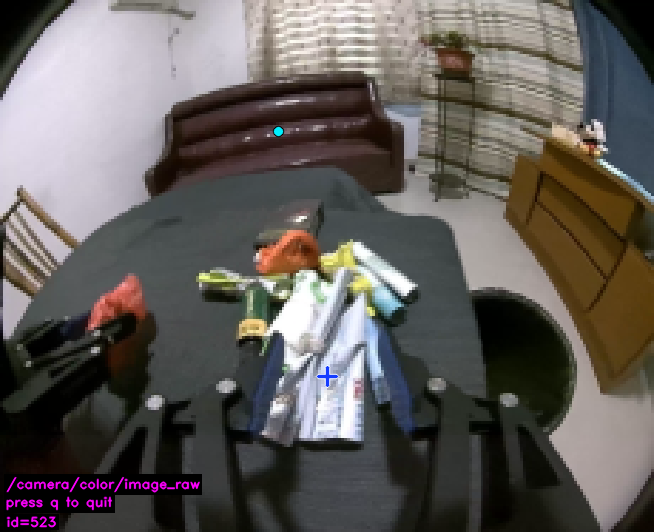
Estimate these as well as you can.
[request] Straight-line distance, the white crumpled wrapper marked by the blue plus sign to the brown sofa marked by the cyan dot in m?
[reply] Straight line: 2.032 meters.
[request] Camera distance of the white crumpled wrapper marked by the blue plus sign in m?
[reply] 0.135 meters or so.
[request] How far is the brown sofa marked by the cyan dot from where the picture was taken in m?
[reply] Roughly 1.720 meters from the viewpoint.
